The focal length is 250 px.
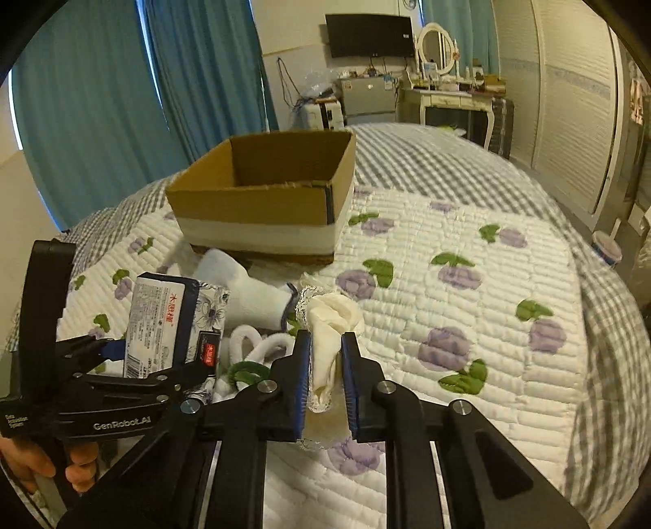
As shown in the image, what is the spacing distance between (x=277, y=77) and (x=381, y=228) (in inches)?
82.04

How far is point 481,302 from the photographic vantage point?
0.704 feet

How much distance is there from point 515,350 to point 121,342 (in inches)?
14.28

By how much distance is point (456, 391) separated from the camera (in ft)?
0.557

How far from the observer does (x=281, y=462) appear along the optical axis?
0.482ft

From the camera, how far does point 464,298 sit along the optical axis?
0.222 m

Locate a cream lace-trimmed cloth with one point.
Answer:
(330, 326)

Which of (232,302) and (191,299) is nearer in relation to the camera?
(191,299)

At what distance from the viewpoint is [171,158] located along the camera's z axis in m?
1.686

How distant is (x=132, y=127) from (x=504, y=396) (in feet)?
6.812

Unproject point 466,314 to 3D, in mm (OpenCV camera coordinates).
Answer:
(136, 40, 210)

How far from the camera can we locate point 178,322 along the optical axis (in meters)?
0.156

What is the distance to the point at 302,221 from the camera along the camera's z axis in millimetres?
260

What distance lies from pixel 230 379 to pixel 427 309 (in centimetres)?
19.1

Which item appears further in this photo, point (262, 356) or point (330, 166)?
point (330, 166)

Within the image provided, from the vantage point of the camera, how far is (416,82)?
1.522 meters

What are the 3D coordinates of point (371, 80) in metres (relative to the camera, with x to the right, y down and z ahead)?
(0.351, -1.410, 1.427)

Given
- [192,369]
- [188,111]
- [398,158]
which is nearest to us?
[192,369]
